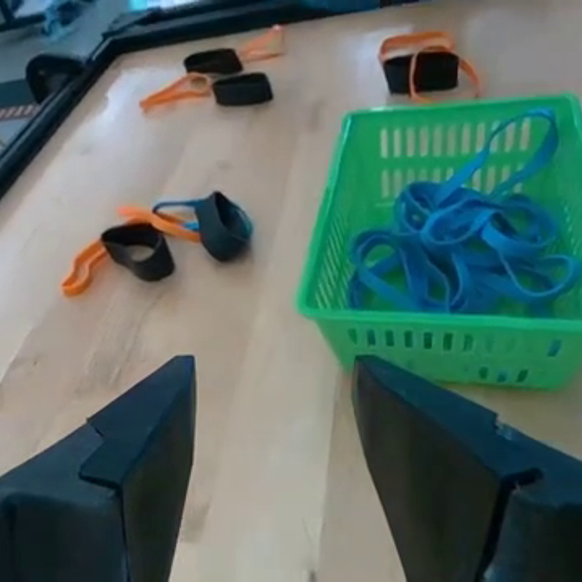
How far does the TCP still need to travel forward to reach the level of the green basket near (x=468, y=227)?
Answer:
138 millimeters in the pointing direction.
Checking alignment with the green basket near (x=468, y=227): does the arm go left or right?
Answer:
Hmm, right.
